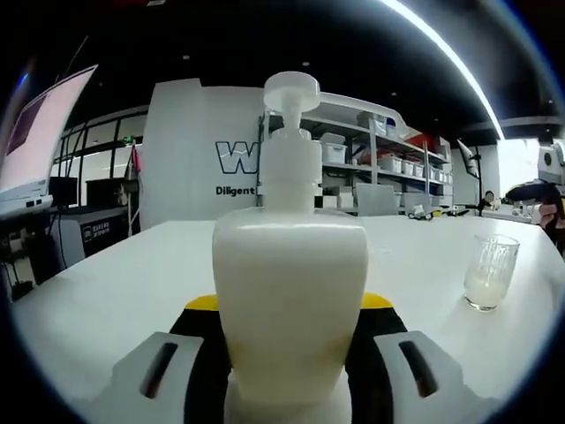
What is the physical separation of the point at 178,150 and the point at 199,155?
0.32 meters

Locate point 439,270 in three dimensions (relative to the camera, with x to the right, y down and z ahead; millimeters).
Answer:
(276, 105, 240)

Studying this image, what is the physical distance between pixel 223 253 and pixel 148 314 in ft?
0.55

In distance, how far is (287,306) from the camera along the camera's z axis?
6.4 cm

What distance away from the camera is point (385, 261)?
1.066ft

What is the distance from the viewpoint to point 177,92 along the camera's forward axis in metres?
1.94

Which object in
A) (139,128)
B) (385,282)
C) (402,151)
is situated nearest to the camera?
(385,282)

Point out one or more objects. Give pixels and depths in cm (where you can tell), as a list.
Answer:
- white pump bottle (290,291): 6.3 cm
- glass cup (488,270)
- white table (107,300)

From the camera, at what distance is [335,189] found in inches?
101.08

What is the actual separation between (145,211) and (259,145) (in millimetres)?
1829

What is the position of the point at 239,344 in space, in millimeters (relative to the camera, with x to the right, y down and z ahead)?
(-22, 60, 67)

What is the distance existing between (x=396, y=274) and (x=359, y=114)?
118.17 inches

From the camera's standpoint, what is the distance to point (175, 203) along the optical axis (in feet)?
7.05

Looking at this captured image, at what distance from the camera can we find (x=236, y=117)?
2.30 m

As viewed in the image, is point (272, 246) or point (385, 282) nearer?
point (272, 246)

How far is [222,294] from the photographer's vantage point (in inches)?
2.49

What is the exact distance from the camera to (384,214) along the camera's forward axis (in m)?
1.67
